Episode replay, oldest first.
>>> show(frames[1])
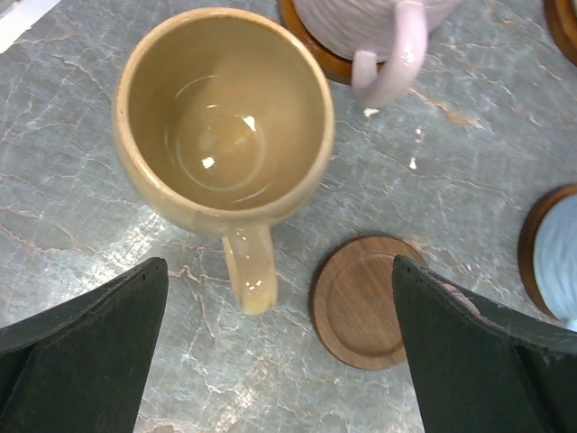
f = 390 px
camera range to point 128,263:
23.4 cm
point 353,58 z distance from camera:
24.8 cm
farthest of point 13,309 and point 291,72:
point 13,309
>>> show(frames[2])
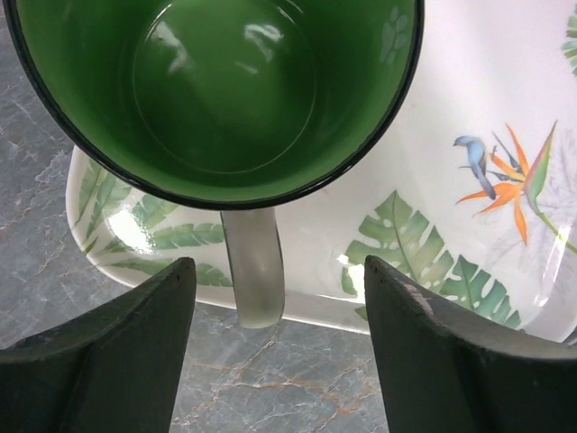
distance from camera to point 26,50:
8.9 cm
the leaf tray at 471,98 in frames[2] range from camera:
22.5 cm
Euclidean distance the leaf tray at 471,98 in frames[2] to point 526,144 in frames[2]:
4.6 cm
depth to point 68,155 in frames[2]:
19.6 cm
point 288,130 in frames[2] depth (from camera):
18.5 cm
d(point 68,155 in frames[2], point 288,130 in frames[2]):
11.3 cm
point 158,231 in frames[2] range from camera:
20.5 cm
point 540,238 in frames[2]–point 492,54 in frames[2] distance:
11.8 cm
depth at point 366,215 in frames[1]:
26.6 cm
